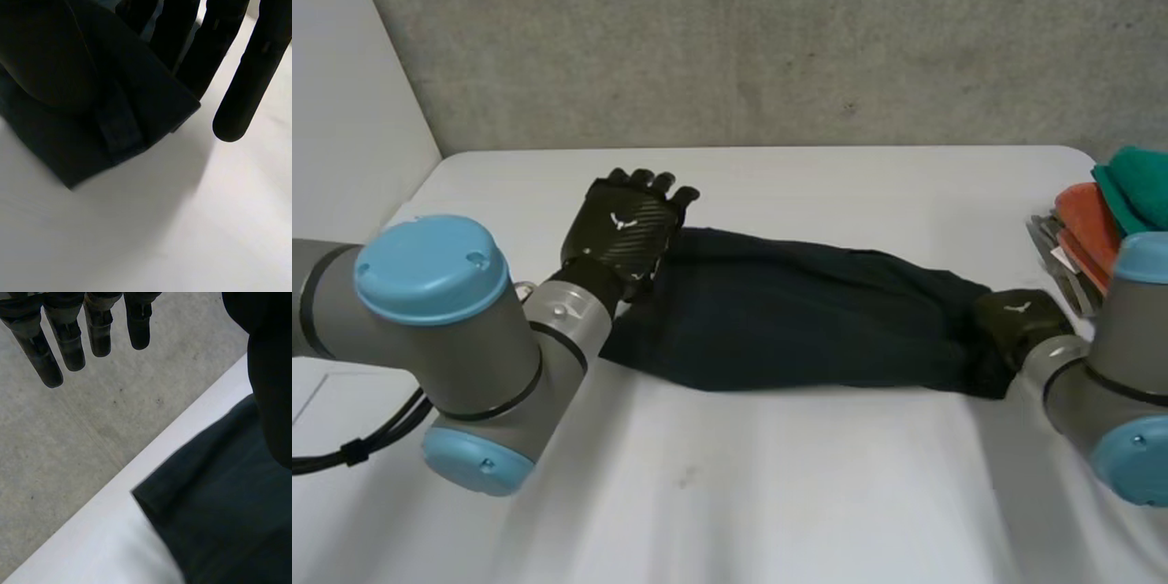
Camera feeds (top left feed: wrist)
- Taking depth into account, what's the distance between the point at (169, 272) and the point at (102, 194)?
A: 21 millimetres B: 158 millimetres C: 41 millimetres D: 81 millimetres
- C
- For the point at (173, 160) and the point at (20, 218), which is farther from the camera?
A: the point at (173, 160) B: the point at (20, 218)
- A
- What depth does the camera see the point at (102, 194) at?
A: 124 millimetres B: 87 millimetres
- A
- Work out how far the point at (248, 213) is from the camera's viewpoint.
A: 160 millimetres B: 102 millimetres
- A
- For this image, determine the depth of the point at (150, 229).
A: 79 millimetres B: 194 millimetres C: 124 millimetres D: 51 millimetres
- C
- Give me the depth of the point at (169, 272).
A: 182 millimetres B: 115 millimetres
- B
